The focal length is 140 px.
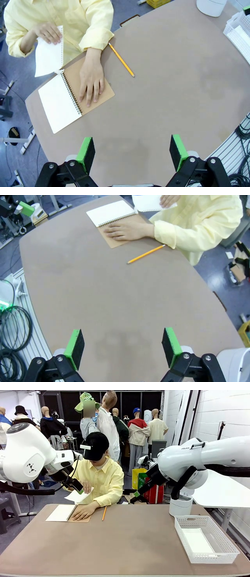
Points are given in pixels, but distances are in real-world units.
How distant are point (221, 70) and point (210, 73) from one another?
2.25 inches

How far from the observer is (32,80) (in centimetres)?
157.8

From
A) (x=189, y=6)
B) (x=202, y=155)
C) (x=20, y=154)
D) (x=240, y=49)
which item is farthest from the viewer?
(x=20, y=154)

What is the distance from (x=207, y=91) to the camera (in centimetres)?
43.9

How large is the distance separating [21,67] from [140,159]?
211.2 centimetres

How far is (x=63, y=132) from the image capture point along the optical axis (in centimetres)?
48.1

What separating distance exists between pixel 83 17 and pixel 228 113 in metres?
0.687

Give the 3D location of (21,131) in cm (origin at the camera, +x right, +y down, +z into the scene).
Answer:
(-133.5, 46.9, 144.0)

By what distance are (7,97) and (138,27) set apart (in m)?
1.989

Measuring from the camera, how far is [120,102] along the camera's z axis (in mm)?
476

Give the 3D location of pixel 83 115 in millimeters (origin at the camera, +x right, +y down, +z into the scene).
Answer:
(-146, 72, 484)

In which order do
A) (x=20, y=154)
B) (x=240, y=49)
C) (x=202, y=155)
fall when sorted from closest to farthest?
1. (x=202, y=155)
2. (x=240, y=49)
3. (x=20, y=154)

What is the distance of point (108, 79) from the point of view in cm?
50.3

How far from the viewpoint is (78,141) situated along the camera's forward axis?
1.523 feet

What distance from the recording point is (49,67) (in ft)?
1.534

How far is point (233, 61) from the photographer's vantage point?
0.447 m

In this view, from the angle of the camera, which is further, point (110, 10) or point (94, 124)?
point (110, 10)

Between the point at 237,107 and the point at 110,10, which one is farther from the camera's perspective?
the point at 110,10

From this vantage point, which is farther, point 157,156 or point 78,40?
point 78,40

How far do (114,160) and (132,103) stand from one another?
199 millimetres

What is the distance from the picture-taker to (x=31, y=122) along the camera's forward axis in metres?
1.444

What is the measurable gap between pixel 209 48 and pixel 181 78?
195 mm

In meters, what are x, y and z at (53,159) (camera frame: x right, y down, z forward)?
(-0.278, 0.250, 0.460)
